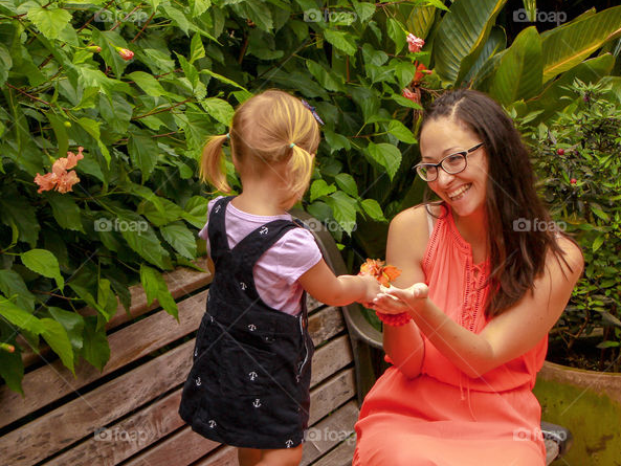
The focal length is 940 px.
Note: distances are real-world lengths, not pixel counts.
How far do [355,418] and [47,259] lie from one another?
1.26m

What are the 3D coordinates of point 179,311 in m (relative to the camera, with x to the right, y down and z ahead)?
(-0.33, 0.20, 2.38)

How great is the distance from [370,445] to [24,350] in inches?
32.9

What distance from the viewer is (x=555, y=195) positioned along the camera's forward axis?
3.22m

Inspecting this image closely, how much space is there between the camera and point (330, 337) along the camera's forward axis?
274 cm

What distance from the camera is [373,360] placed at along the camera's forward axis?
3169 mm

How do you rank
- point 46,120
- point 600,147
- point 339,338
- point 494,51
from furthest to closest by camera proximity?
point 494,51 > point 600,147 > point 339,338 > point 46,120

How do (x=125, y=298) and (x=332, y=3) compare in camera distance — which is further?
(x=332, y=3)

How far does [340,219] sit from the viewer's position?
9.29ft

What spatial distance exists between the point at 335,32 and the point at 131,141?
110 cm

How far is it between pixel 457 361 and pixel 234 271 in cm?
58

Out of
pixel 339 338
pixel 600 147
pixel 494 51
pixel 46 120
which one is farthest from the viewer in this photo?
pixel 494 51

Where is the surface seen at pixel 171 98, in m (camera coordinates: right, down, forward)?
(-0.33, -0.32, 2.24)

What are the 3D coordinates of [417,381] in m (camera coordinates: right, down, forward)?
(0.27, 0.37, 2.37)

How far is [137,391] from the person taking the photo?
217 centimetres

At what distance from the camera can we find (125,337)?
2.19 meters

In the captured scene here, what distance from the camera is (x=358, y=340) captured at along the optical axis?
2.80m

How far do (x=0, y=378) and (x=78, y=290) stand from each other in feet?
0.78

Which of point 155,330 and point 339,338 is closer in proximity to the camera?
point 155,330

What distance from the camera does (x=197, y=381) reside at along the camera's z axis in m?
2.08

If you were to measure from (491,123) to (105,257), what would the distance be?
94 cm

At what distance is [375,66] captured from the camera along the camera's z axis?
3.15 meters

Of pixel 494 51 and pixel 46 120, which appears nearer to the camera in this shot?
pixel 46 120
